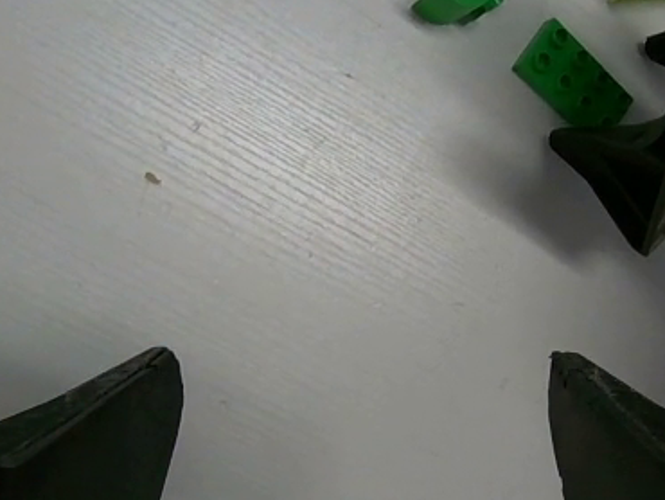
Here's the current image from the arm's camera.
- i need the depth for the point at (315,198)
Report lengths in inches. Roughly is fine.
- The camera is 13 inches from the point at (315,198).
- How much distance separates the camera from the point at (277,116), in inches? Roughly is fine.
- Depth: 13 inches.
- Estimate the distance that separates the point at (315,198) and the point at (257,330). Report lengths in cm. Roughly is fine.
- roughly 7 centimeters
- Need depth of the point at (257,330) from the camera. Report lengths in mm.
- The point at (257,330) sits about 326 millimeters away.
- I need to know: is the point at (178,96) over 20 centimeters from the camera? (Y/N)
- Y
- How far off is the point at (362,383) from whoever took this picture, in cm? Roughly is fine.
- That's 34 centimeters.
